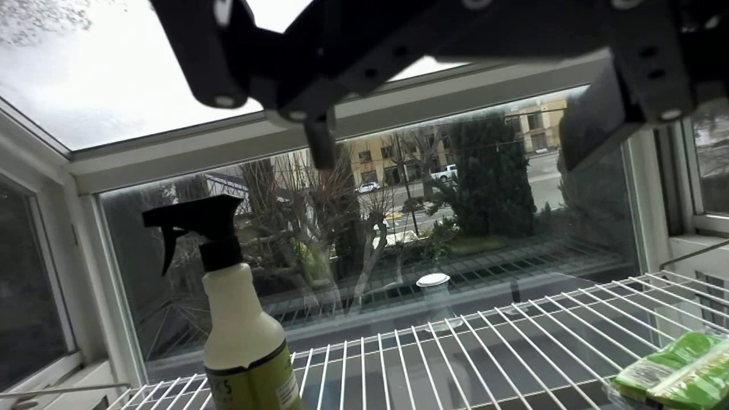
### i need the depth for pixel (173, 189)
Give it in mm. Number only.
719

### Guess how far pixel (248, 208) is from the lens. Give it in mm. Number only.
730

